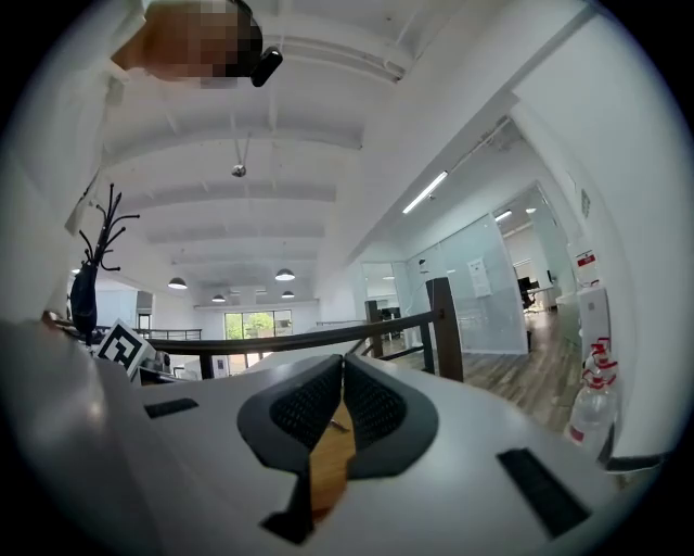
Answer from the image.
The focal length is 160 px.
What's the distance to the surface at column 403, row 206 from the camera position? Roughly is fine.
6 ft.
What's the distance to the surface at column 282, row 227 from the camera position? Roughly is fine.
14 ft.
What's the distance to the surface at column 468, row 180 from the camera position? Roughly is fine.
8 ft.
